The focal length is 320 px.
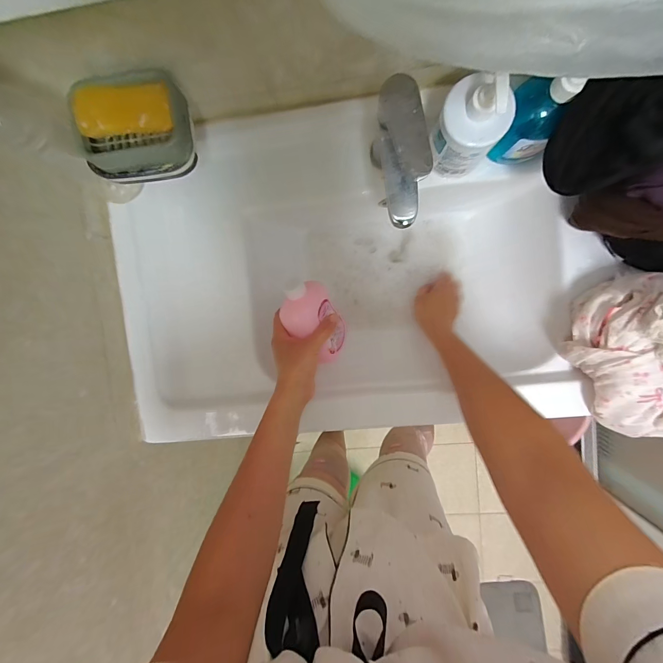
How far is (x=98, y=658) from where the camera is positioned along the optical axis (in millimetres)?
402

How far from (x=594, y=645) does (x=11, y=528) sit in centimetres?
50.2

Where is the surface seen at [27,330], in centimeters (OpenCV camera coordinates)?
(-34.9, -0.1, 36.2)

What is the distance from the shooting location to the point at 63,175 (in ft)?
1.398

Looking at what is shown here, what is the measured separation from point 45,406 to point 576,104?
0.690m

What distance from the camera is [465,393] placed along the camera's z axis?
1.316 ft

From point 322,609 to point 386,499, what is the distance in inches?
8.32

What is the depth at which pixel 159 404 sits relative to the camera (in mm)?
525

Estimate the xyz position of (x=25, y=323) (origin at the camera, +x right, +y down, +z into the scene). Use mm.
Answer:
(-350, -10, 362)

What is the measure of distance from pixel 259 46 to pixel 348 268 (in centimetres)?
33.7

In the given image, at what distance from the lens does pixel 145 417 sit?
1.693ft

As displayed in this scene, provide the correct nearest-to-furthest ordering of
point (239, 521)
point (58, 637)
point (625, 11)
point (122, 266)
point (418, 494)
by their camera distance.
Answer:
point (625, 11) → point (239, 521) → point (58, 637) → point (122, 266) → point (418, 494)

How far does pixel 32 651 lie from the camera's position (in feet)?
1.098

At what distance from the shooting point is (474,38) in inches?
5.83

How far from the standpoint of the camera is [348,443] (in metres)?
1.273

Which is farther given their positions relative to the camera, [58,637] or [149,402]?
[149,402]

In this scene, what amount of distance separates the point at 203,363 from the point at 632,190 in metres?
0.650

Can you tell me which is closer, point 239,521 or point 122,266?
point 239,521

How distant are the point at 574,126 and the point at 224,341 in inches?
23.36

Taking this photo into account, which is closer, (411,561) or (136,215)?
(411,561)

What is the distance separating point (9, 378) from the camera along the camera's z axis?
0.340 meters

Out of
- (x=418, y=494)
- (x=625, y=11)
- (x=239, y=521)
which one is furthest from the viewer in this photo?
(x=418, y=494)

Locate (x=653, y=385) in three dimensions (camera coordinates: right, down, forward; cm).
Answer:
(38.9, 6.5, 38.1)
